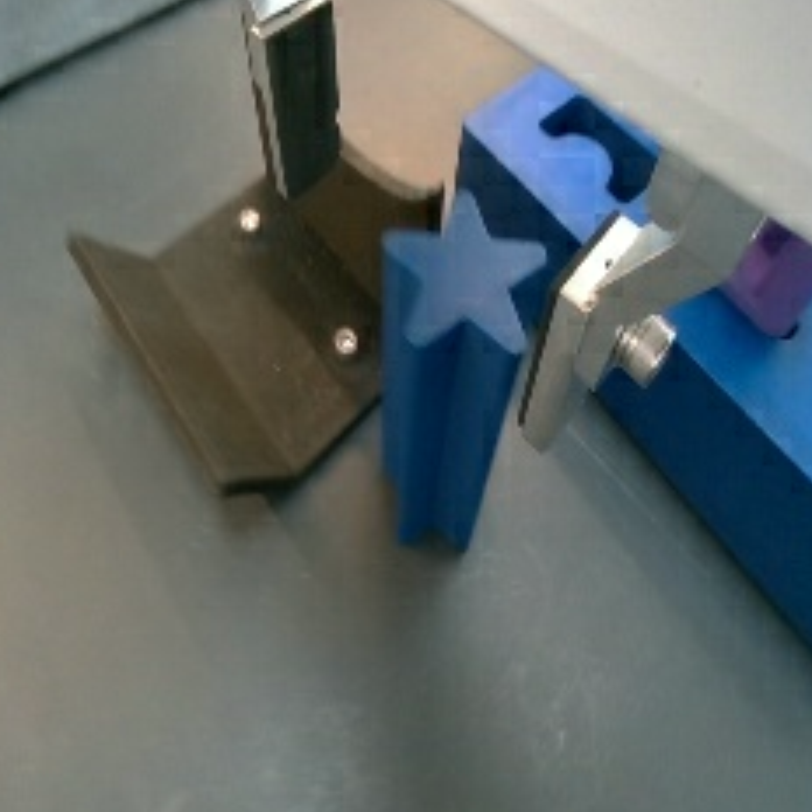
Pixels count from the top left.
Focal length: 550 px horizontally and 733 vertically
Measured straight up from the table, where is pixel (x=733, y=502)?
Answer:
0.8 in
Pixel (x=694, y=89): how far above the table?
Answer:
6.6 in
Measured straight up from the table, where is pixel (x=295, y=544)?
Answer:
0.0 in
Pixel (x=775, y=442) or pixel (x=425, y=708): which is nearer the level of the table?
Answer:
pixel (x=425, y=708)
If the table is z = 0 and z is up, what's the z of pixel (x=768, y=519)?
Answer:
1.0 in
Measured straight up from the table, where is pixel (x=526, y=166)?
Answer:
1.9 in
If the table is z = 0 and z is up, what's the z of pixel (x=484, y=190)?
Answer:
1.3 in
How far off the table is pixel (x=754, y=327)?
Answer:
1.9 in
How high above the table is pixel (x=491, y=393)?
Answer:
3.3 in
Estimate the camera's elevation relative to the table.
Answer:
8.1 in
